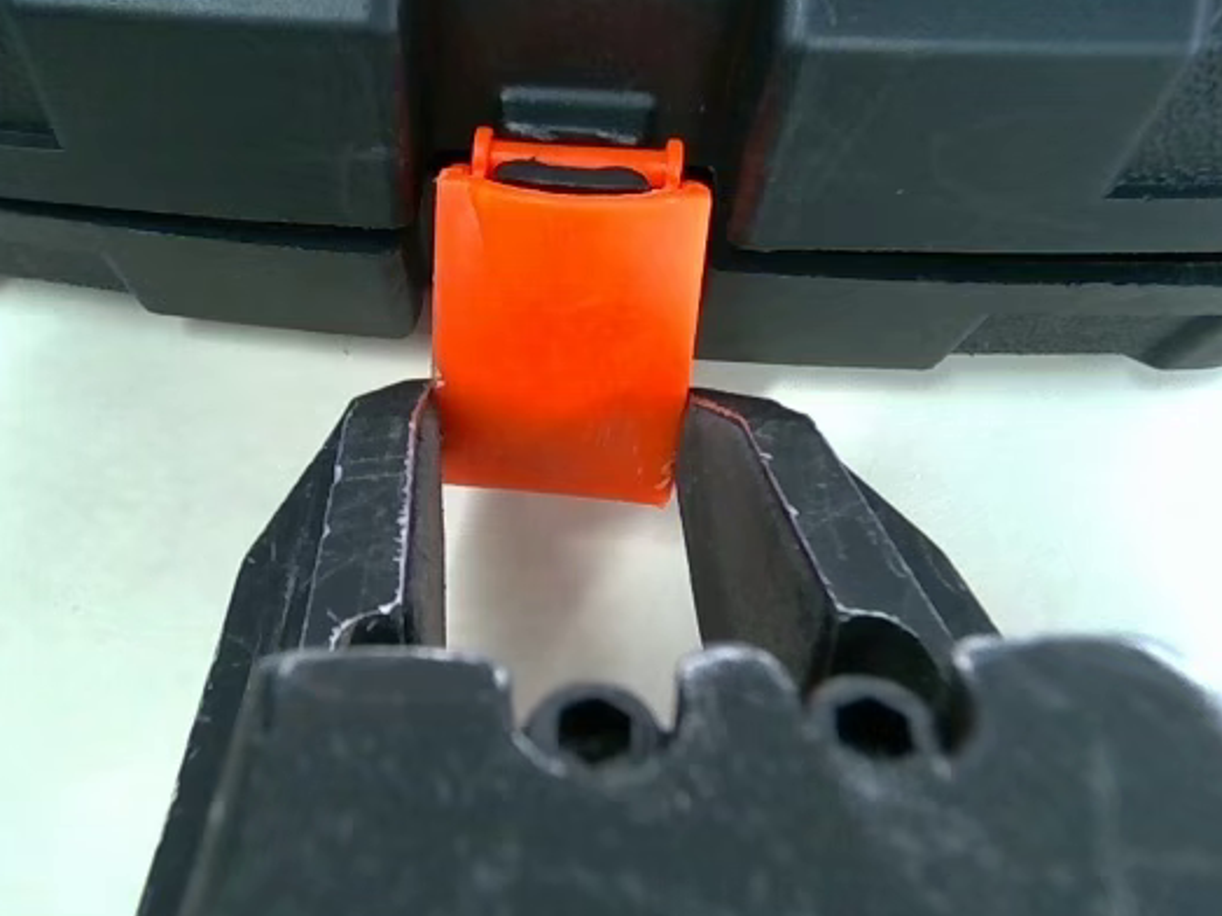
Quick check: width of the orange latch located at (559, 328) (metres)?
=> 0.026 m
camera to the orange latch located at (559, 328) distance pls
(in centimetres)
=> 9.1 cm
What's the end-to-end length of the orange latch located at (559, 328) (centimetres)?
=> 3.7 cm
